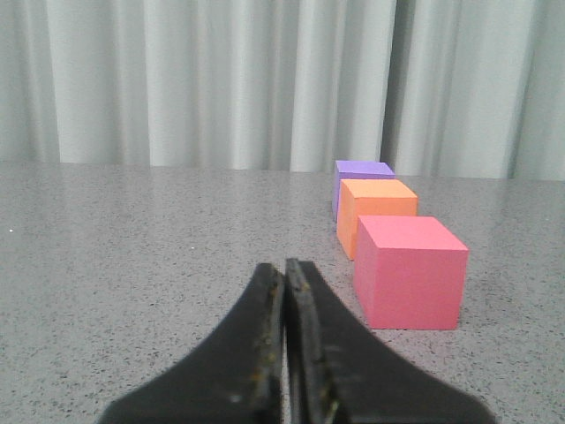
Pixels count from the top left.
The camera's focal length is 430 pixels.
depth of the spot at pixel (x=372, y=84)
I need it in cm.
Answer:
68.5 centimetres.
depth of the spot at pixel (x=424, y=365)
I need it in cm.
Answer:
26.4 centimetres.
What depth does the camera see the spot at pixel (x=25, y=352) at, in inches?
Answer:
10.3 inches.
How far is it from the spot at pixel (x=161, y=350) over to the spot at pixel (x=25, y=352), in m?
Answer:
0.080 metres.
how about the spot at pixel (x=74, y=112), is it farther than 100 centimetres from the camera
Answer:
Nope.
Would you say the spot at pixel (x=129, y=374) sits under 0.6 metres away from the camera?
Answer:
Yep.
